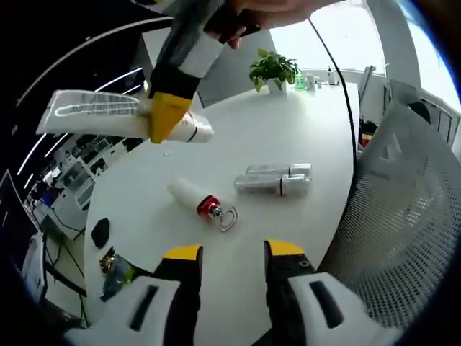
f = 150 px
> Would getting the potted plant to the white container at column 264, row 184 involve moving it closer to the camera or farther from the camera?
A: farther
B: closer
B: closer
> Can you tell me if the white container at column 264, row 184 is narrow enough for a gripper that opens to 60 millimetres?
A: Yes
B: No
A: Yes
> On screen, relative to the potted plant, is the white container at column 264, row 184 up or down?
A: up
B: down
B: down
